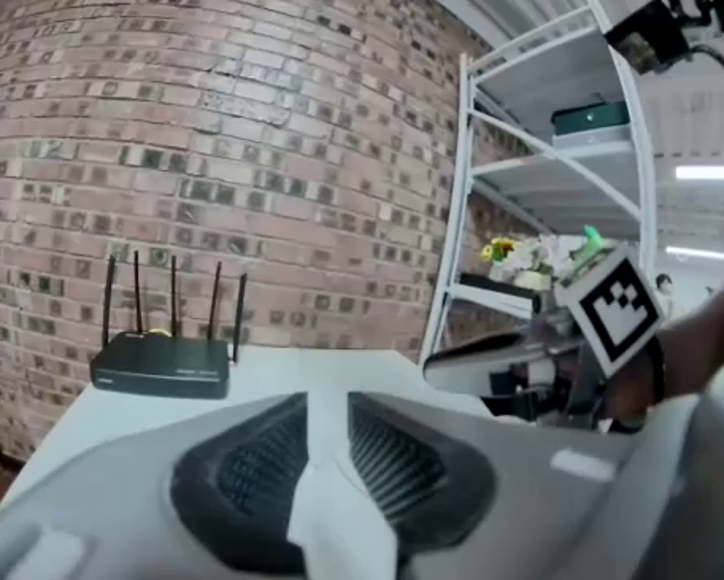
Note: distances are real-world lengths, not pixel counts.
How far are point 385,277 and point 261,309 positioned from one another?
393 mm

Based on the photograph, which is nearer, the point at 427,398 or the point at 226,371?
the point at 226,371

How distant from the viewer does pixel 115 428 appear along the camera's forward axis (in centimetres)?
19.7

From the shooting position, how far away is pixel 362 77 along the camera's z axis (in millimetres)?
604

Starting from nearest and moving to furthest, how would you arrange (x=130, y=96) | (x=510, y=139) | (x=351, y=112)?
(x=130, y=96)
(x=351, y=112)
(x=510, y=139)

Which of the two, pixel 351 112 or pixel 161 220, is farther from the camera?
pixel 351 112

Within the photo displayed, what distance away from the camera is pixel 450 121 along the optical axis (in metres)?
0.798

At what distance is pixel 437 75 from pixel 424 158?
15.21 inches

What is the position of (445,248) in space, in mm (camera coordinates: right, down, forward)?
(291, -140, 824)

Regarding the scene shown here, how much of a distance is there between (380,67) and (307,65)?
0.262m

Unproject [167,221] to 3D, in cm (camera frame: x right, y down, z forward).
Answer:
(-46.1, -16.4, 44.2)

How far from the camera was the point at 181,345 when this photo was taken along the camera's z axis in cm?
40.2

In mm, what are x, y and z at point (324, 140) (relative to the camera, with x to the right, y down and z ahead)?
(-92, -418, 592)

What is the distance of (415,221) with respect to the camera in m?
0.789

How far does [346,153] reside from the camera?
2.072 ft

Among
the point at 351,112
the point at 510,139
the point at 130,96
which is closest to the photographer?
the point at 130,96

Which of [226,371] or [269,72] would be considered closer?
[226,371]

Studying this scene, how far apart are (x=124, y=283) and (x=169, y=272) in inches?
4.90

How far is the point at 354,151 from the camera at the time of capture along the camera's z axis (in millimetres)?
642

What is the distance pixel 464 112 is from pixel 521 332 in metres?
0.916

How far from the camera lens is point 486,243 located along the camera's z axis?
3.282 feet

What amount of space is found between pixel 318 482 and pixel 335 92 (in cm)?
88.7

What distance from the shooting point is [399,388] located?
0.575 m
